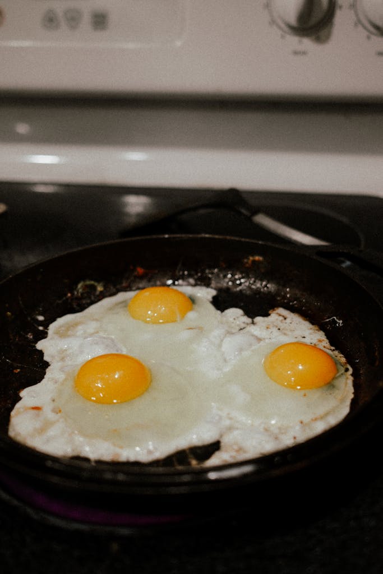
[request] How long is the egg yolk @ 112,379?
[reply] 4.1 centimeters
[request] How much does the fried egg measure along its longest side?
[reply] 17.9 centimeters
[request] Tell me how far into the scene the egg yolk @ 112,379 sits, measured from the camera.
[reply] 39.6 centimeters
